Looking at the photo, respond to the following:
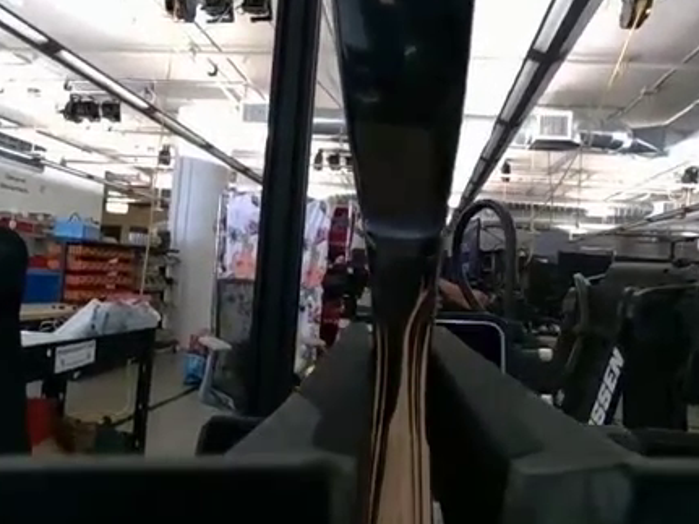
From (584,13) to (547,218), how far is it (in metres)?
3.424

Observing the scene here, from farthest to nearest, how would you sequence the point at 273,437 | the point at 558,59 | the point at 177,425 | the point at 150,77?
the point at 150,77 > the point at 177,425 > the point at 558,59 > the point at 273,437

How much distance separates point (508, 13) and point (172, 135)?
11.523 ft

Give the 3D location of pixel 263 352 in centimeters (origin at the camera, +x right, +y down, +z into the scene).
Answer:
(-7.8, 8.3, 48.1)

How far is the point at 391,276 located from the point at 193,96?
17.321 ft

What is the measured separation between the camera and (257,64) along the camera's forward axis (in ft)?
13.920

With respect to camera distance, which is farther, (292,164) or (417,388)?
(292,164)

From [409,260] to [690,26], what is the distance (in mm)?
4375

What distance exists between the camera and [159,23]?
12.404ft

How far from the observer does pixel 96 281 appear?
4363 mm

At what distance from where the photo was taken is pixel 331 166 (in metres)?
5.311

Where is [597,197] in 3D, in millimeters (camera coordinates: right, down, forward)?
(2544, -666, 5375)

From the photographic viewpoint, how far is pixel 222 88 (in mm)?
4707

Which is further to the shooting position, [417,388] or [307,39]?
[307,39]

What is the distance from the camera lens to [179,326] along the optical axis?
496.7 centimetres

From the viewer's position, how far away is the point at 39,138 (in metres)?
5.387

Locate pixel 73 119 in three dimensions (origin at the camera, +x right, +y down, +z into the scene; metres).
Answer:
(-2.797, -1.449, 5.305)

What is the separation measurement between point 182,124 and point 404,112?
18.117ft

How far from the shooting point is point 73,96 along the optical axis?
17.094 feet

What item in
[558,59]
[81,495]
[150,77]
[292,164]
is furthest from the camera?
[150,77]

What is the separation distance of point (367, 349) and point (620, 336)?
0.303 metres

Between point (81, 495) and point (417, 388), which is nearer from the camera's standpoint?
point (81, 495)

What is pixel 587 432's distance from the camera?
0.215ft
